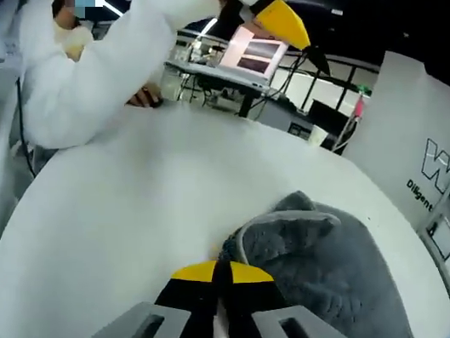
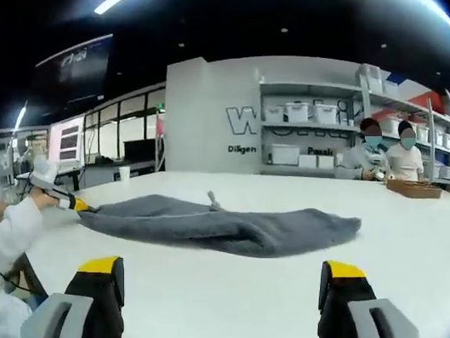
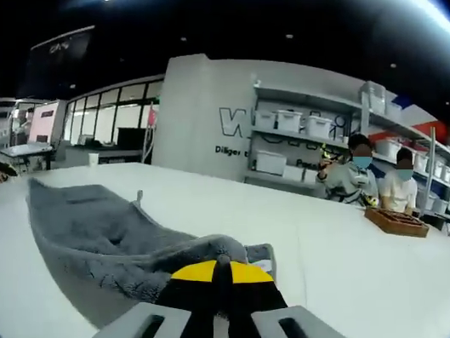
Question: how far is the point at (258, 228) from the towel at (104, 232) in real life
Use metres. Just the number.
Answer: 0.376

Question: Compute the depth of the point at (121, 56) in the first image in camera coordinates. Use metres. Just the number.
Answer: 0.132

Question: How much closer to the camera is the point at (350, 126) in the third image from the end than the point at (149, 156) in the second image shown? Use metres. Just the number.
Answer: 1.535

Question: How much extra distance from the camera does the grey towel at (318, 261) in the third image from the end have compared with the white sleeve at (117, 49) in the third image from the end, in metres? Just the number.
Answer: 0.026

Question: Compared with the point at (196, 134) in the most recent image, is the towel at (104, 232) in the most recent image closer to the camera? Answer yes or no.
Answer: yes

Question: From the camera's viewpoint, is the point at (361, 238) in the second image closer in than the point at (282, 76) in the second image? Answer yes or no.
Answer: yes

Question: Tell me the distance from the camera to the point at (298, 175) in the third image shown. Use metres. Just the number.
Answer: 2.185

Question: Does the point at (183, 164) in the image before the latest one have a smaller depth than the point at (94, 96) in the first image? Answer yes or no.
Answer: no

